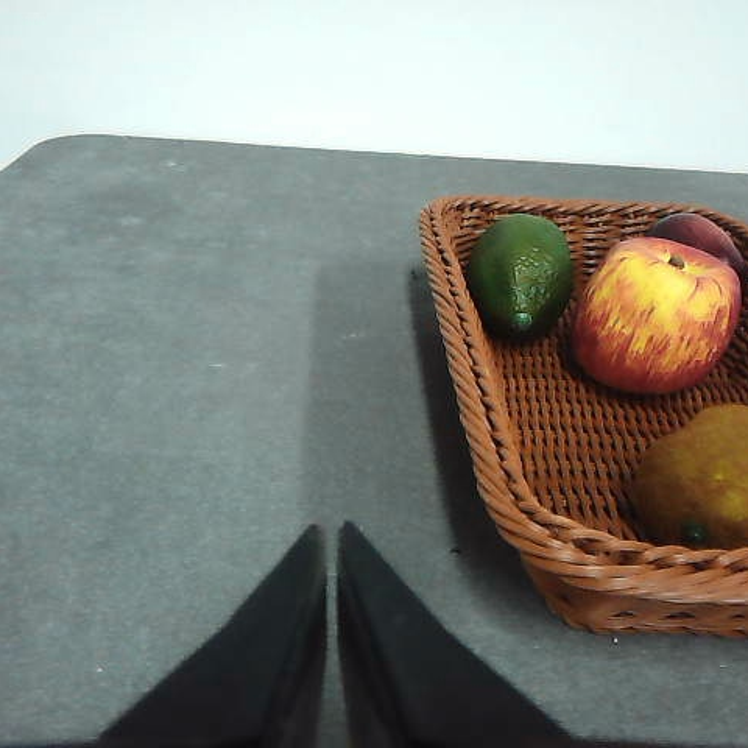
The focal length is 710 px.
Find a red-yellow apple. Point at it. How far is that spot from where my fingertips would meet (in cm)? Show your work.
Where the fingertips would meet: at (338, 544), depth: about 12.3 cm
Red-yellow apple: at (656, 310), depth: about 31.1 cm
Forward = object depth - fingertip depth = 31.1 - 12.3 = 18.8 cm
Right of the fingertips: about 14.1 cm
Down from the fingertips: about -5.8 cm
Straight-line distance = sqrt(forward^2 + right^2 + down^2) = sqrt(18.8^2 + 14.1^2 + (-5.8)^2) = 24.2 cm
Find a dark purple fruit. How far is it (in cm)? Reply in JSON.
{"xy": [698, 234], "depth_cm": 36.7}
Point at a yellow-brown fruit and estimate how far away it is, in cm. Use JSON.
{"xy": [726, 474], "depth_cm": 24.0}
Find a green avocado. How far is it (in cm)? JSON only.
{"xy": [521, 273], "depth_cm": 35.8}
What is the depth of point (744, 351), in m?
0.373
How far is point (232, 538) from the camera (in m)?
0.271
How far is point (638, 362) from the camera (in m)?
0.321
